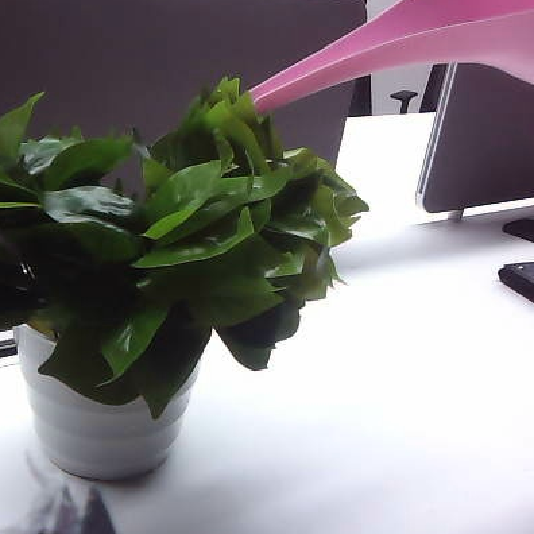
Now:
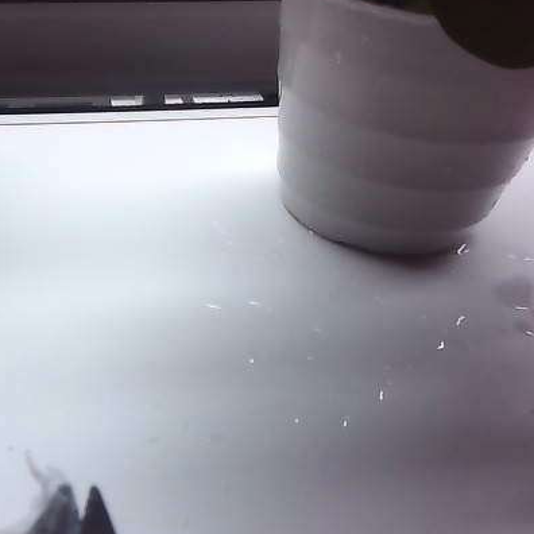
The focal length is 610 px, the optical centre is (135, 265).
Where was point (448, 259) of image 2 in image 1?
[158, 473]
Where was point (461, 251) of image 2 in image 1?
[165, 464]
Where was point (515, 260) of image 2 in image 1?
[200, 465]
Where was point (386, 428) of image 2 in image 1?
out of view
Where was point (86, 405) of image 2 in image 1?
out of view
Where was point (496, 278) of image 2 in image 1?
[187, 484]
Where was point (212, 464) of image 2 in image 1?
out of view
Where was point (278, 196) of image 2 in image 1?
[38, 440]
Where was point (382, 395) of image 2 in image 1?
out of view
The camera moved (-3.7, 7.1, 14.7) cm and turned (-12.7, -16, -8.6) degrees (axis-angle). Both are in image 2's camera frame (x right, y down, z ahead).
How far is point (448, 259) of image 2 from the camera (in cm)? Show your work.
Same point in image 1: (158, 473)
Lens distortion: small
With the camera's turn undone = (158, 473) rotated by (12.7, 16, 8.6) degrees = (307, 350)
Disparity in x = 307 - 448 = -141 px
Pixels from centre = 307 - 135 = 172 px
Depth = (focal length × move right - pixels from centre × move ahead) / disparity = (610 × (-3.7) - 172 × 14.7) / (-141) = (-2257 - 2528.4) / (-141) = -4785.4 / (-141) = 33.9 cm
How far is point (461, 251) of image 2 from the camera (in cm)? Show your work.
Same point in image 1: (165, 464)
Lens distortion: small
With the camera's turn undone = (165, 464) rotated by (12.7, 16, 8.6) degrees = (316, 343)
Disparity in x = 316 - 461 = -145 px
Pixels from centre = 316 - 135 = 181 px
Depth = (focal length × move right - pixels from centre × move ahead) / disparity = (610 × (-3.7) - 181 × 14.7) / (-145) = (-2257 - 2660.7) / (-145) = -4917.7 / (-145) = 33.9 cm
